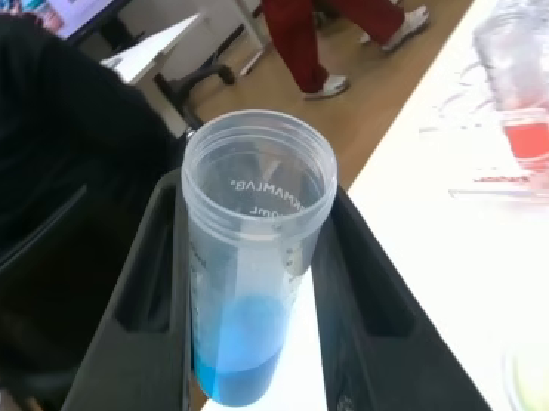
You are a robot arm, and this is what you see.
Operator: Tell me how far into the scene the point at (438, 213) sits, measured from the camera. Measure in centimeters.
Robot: Roughly 37.6 centimeters from the viewpoint.
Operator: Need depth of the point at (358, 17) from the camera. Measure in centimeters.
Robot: Close to 215.1 centimeters.
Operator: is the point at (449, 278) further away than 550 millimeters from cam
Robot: No.
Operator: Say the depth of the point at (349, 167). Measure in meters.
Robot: It's 1.767 meters away.
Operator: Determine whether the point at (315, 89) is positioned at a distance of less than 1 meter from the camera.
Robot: No.
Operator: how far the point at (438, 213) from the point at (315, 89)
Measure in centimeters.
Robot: Close to 197.9 centimeters.
